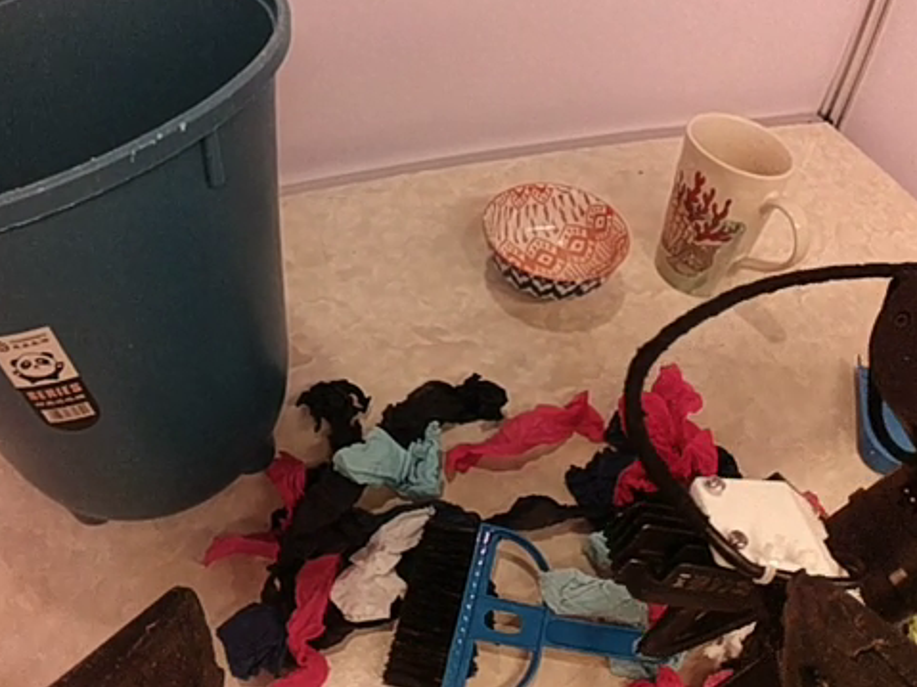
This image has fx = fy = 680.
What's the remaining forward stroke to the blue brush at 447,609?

17.0 centimetres

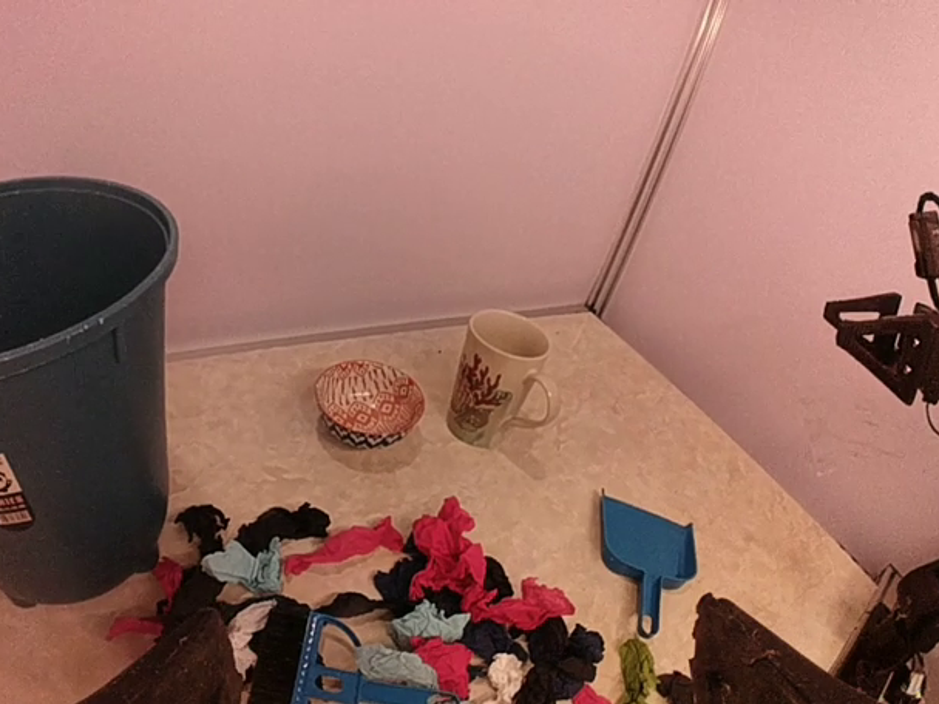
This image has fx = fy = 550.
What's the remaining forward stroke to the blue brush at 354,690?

15.1 centimetres

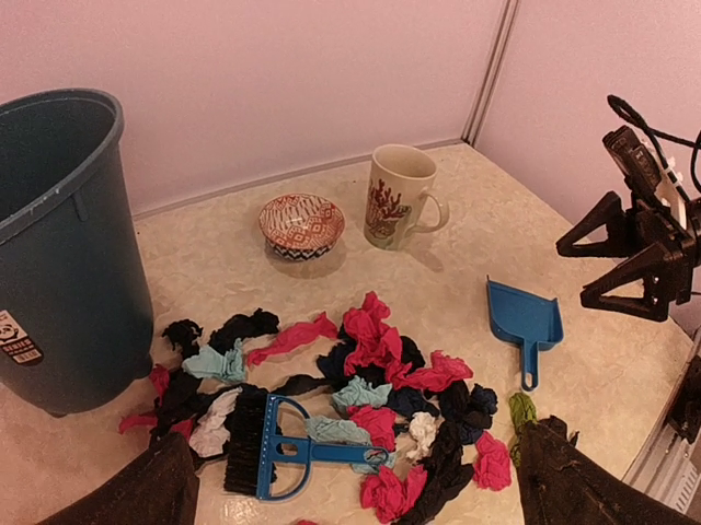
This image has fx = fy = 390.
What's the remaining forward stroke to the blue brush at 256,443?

16.5 centimetres

